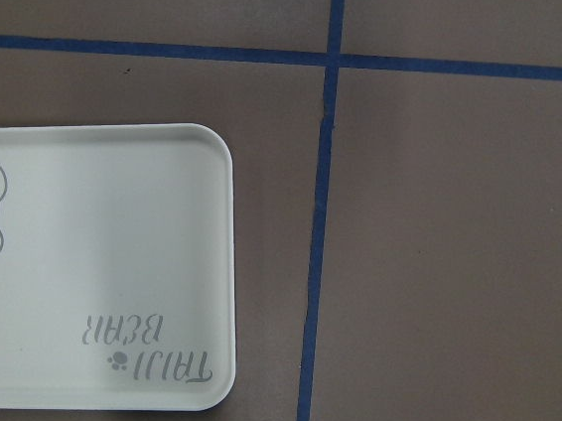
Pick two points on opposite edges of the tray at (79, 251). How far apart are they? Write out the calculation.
Real size ≈ 22.4 cm
Edge pixels: (80, 126), (80, 408)
Size in pixels = 408 − 126 = 282 px
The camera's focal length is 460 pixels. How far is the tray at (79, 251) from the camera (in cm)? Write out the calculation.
Depth = focal length × real size ÷ size in pixels = 460 × 22.4 ÷ 282 = 36.5 cm
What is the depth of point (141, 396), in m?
0.37
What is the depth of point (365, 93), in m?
0.35
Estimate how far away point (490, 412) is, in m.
0.36
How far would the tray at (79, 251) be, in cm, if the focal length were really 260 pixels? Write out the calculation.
Depth = focal length × real size ÷ size in pixels = 260 × 22.4 ÷ 282 = 20.7 cm
